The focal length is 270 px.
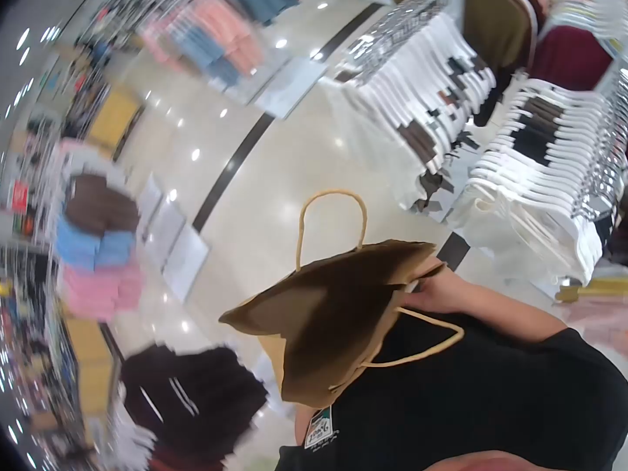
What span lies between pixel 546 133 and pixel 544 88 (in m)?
0.145

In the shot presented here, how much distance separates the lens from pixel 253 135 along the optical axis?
7.166 ft

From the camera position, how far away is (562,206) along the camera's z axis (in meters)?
0.302

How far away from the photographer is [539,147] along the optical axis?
375mm

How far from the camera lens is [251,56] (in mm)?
1430

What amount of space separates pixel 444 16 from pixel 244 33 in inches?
50.95

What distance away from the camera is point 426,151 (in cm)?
50.4

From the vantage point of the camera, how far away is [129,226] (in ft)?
4.910

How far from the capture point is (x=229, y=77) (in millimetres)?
1547

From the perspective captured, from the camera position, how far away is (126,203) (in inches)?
58.29

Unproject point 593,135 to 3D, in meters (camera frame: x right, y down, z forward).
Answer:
(0.516, -0.192, 0.268)

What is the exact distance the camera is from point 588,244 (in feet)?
1.050

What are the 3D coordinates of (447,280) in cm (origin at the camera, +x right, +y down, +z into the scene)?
(18.8, 6.5, 34.5)

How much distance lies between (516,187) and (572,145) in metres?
0.160

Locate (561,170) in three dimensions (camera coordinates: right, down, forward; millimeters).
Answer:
(442, -119, 323)
